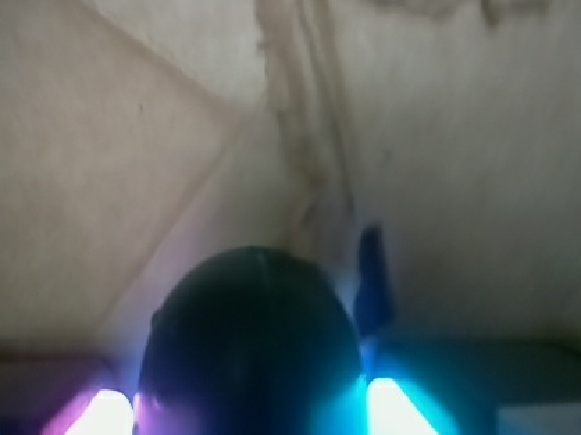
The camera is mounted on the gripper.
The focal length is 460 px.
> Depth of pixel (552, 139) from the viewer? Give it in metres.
0.078 metres
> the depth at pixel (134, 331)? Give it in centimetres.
8.2 centimetres
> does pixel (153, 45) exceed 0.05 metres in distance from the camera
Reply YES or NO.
YES
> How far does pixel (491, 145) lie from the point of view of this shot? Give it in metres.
0.079 metres
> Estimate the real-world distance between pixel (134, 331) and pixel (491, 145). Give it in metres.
0.070 metres
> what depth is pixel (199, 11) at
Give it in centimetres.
7.6 centimetres
